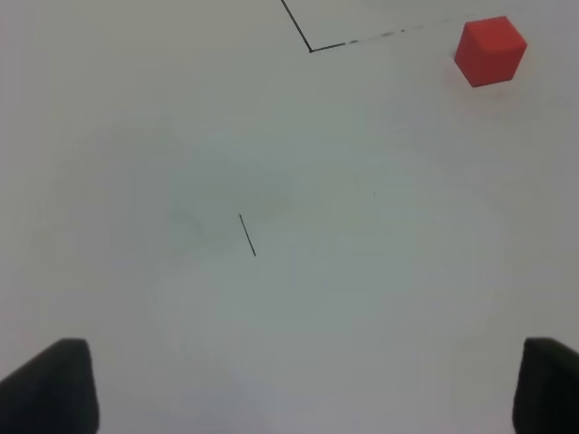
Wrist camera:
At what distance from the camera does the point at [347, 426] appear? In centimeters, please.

33.9cm

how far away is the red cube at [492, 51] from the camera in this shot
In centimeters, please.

47.6cm

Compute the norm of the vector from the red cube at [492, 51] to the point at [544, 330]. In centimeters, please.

23.4cm

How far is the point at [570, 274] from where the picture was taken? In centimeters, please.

39.5cm

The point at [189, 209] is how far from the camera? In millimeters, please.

428mm

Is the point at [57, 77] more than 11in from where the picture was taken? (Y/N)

Y

